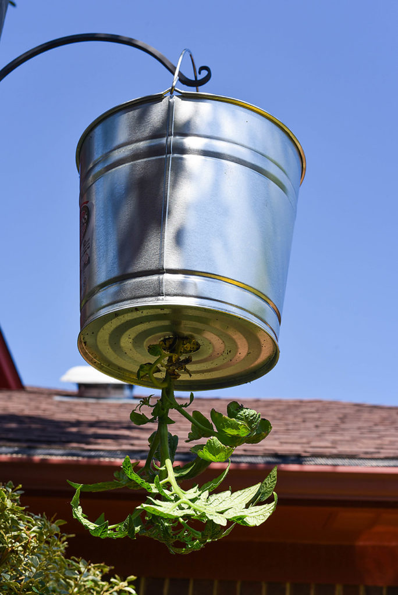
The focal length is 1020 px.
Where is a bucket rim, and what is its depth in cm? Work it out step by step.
Position in the image: (192, 96)
Opposite edges: (99, 115), (290, 129)
Apparent size = sqrt((290 - 99)^2 + (129 - 115)^2) = 192 px
Actual size: about 24.5 cm
Depth = focal length * actual size / apparent size = 1020 * 24.5 / 192 = 130.2 cm
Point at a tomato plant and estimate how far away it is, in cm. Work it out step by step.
Position in the image: (166, 477)
Opposite edges: (178, 552), (194, 340)
Apparent size = sqrt((194 - 178)^2 + (552 - 340)^2) = 213 px
Actual size: about 24.0 cm
Depth = focal length * actual size / apparent size = 1020 * 24.0 / 213 = 114.9 cm
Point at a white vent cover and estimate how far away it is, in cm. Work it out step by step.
Position in the image: (88, 376)
Opposite edges: (64, 373), (124, 382)
Apparent size = sqrt((124 - 64)^2 + (382 - 373)^2) = 61 px
Actual size: about 28.7 cm
Depth = focal length * actual size / apparent size = 1020 * 28.7 / 61 = 479.9 cm
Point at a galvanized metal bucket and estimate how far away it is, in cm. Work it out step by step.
Position in the image: (187, 234)
Opposite edges: (177, 387), (194, 94)
Apparent size = sqrt((194 - 177)^2 + (387 - 94)^2) = 293 px
Actual size: about 36.4 cm
Depth = focal length * actual size / apparent size = 1020 * 36.4 / 293 = 126.7 cm
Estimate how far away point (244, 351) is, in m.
1.27
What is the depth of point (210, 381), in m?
1.36
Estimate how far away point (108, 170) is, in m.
1.30
